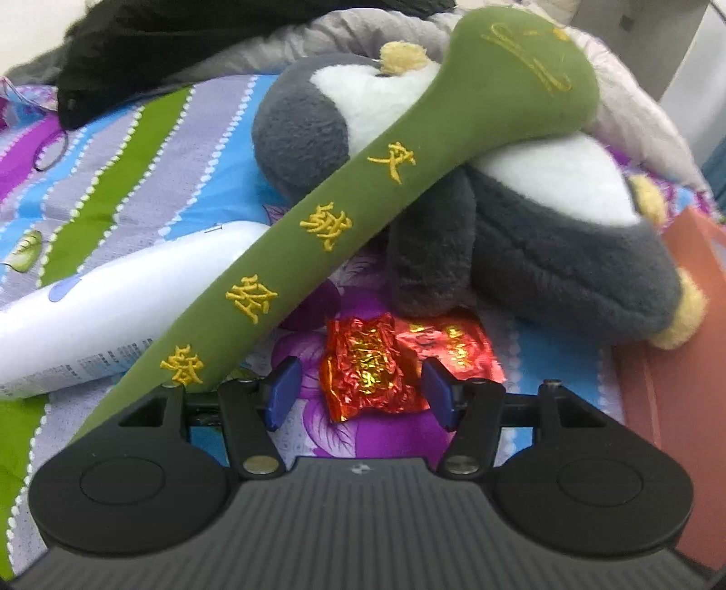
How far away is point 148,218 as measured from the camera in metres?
0.209

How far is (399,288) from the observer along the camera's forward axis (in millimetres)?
182

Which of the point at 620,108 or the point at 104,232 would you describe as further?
the point at 620,108

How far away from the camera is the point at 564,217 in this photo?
0.460ft

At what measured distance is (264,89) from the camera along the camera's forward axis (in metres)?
0.287

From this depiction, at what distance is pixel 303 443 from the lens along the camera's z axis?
0.500 feet

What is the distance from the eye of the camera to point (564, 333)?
159 millimetres

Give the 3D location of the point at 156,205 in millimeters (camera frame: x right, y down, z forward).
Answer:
(-154, -60, 217)

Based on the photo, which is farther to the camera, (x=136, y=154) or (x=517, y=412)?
(x=136, y=154)

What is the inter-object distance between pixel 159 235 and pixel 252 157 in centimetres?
9.8

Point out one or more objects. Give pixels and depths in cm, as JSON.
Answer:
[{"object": "red foil packet", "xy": [372, 363], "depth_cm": 16.0}, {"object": "penguin plush", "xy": [521, 236], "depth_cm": 14.7}]

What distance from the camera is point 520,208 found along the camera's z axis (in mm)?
148

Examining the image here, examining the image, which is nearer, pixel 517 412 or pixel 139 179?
pixel 517 412

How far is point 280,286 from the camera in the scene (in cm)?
11.4

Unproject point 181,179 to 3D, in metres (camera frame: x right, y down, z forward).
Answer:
(-0.143, -0.085, 0.233)

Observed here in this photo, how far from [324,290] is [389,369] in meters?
0.062

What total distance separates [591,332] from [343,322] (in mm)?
129

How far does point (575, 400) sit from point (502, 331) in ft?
0.421
